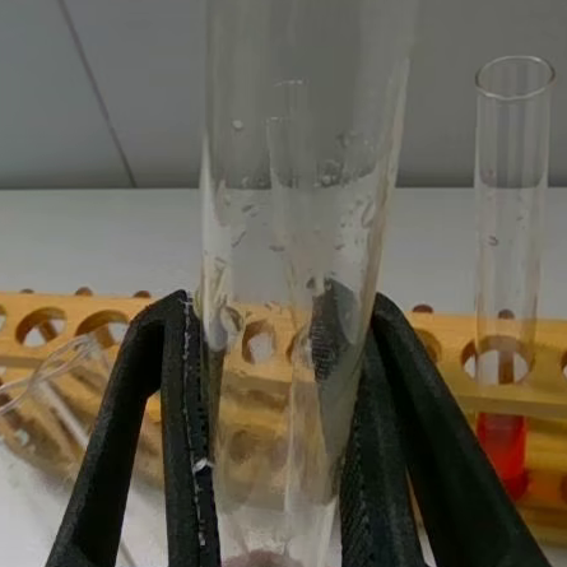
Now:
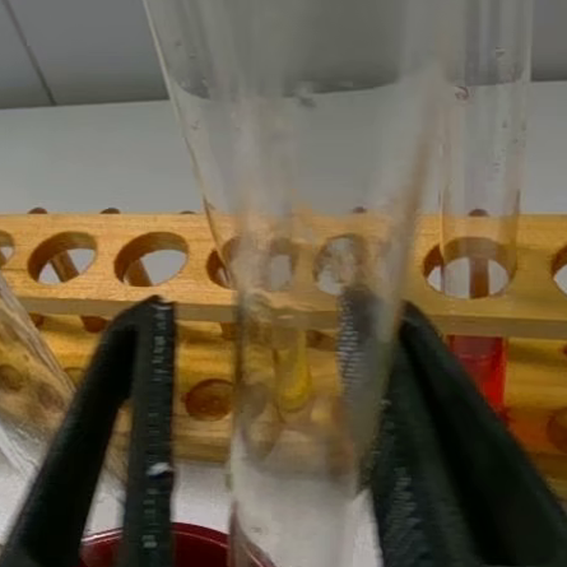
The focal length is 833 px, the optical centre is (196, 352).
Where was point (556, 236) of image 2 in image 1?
[566, 338]
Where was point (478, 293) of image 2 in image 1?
[504, 380]
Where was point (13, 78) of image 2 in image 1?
[100, 163]
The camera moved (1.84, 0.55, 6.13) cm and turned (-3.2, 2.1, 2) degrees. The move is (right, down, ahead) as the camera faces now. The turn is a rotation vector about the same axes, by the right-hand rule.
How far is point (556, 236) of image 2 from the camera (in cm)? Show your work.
Match in image 1: (566, 338)
Lens distortion: small
Without the rotation = (566, 338) rotated by (3.2, -2.1, -2) degrees = (530, 280)
Parallax in y = 280 - 236 = 44 px
Pixels from centre = 280 - 352 = -72 px
Depth = (focal length * move down - pixels from centre * move ahead) / parallax = (833 * 0.55 - (-72) * 6.13) / 44 = (458.15 - (-441.36)) / 44 = 899.51 / 44 = 20.4 cm
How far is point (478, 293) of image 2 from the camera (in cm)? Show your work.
Match in image 1: (504, 380)
Lens distortion: small
Without the rotation = (504, 380) rotated by (3.2, -2.1, -2) degrees = (470, 323)
Parallax in y = 323 - 293 = 30 px
Pixels from centre = 323 - 352 = -29 px
Depth = (focal length * move down - pixels from centre * move ahead) / parallax = (833 * 0.55 - (-29) * 6.13) / 30 = (458.15 - (-177.77)) / 30 = 635.92 / 30 = 21.2 cm
